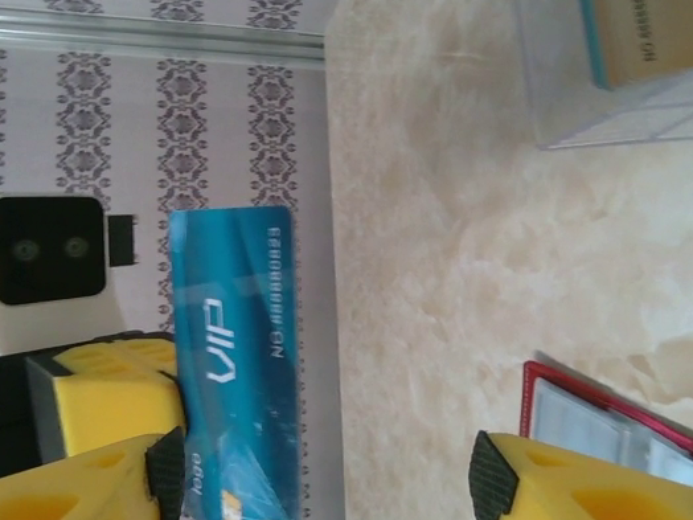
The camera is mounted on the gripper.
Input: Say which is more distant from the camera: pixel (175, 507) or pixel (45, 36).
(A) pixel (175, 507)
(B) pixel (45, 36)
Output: (B) pixel (45, 36)
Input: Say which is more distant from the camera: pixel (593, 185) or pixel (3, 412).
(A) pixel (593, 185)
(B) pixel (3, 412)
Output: (A) pixel (593, 185)
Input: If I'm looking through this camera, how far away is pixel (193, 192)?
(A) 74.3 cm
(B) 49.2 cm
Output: (A) 74.3 cm
